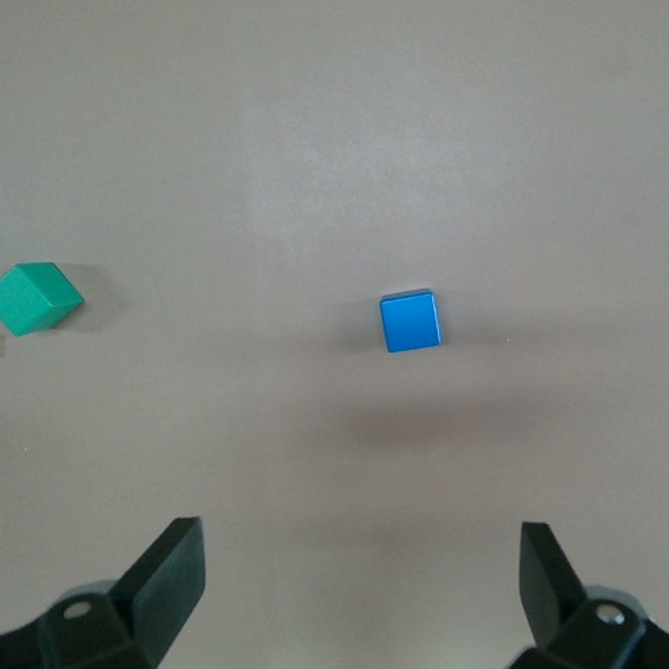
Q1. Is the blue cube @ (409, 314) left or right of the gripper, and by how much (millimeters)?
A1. Roughly 20 millimeters to the right for the blue cube @ (409, 314).

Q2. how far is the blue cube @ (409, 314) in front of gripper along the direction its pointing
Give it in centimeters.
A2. About 33.4 centimeters, forward only.

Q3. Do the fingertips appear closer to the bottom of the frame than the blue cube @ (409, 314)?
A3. Yes.

